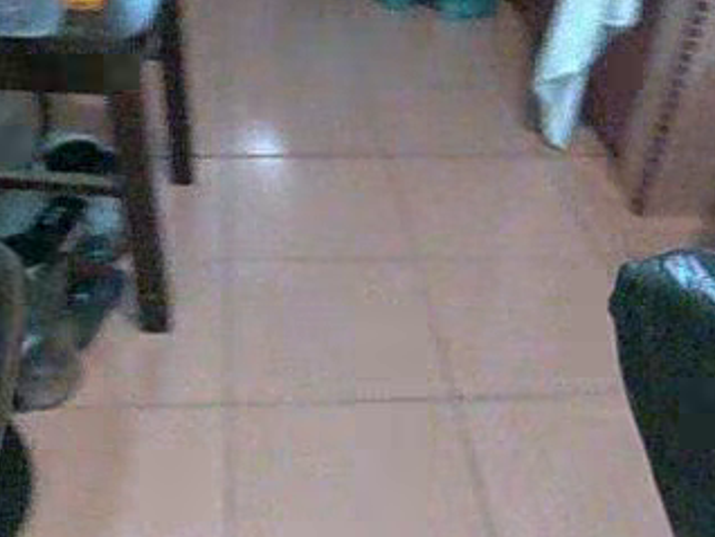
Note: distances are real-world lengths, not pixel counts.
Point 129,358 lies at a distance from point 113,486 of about 7.5 inches.
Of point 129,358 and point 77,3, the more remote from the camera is point 129,358.
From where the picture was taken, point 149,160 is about 39.5 inches away.
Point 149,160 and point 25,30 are 7.8 inches apart.
